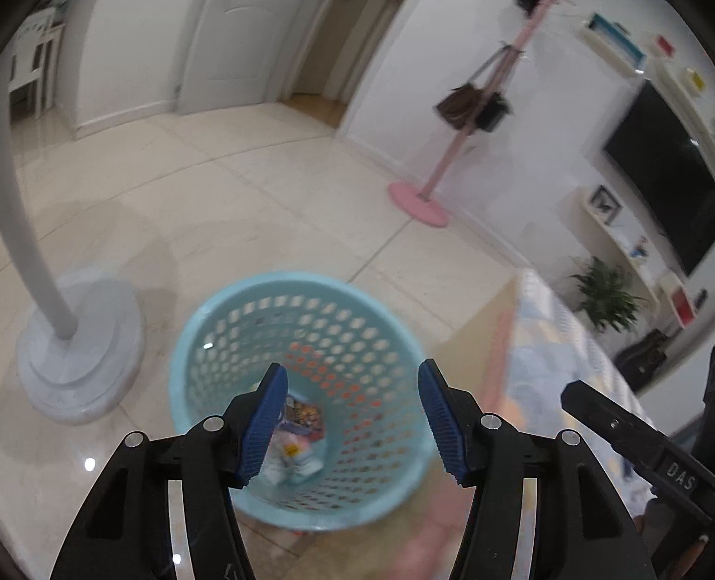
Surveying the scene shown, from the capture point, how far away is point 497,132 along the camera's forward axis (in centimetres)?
123.4

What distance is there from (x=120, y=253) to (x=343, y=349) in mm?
664

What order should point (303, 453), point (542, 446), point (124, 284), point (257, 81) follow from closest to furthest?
point (542, 446), point (303, 453), point (124, 284), point (257, 81)

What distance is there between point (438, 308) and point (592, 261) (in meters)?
1.071

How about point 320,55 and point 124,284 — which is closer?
point 124,284

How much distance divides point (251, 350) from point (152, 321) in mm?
336

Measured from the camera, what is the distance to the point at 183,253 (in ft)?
2.170

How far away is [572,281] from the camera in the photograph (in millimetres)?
1399

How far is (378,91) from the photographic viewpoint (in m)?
1.395

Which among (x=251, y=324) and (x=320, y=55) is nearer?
(x=251, y=324)

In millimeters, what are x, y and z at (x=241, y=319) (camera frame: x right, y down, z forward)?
(-133, 34, 307)

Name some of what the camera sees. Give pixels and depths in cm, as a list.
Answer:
- tiled floor [261, 198]: 94.8 cm

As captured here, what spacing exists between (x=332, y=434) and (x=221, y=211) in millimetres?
750

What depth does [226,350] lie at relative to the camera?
0.316 meters

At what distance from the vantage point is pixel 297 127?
62.19 inches

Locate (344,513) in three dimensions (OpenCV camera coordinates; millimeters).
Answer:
(-10, 176, 175)

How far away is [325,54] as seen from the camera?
2.124m

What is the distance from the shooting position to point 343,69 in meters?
2.392
